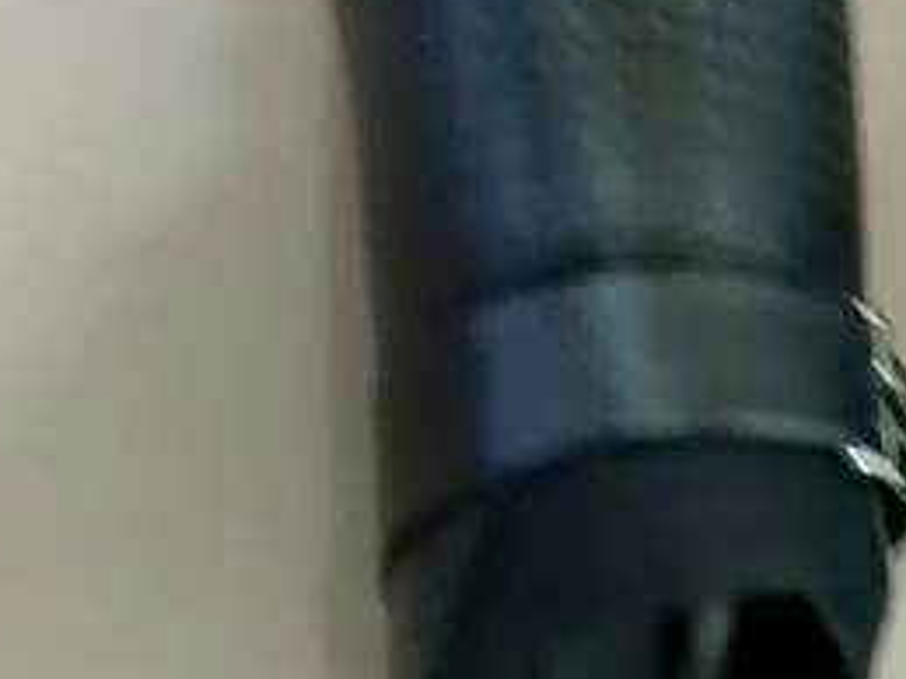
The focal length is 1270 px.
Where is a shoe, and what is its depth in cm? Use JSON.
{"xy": [652, 418], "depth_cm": 14.2}
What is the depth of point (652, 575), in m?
0.142
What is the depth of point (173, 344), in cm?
22.3
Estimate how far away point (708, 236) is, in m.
0.151
